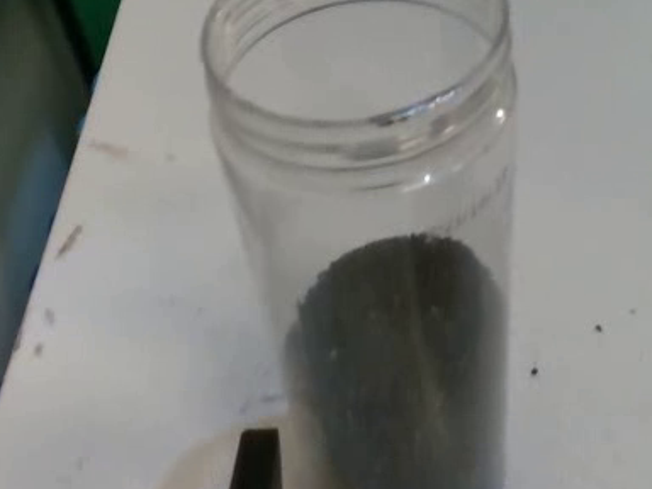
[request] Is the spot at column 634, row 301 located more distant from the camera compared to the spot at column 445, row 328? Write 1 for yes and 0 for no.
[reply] 1
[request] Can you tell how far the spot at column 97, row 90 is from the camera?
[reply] ~48.9 cm
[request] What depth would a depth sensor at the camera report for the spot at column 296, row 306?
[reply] ~22.9 cm
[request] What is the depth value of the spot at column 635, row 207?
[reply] ~39.6 cm
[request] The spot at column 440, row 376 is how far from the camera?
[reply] ~24.6 cm
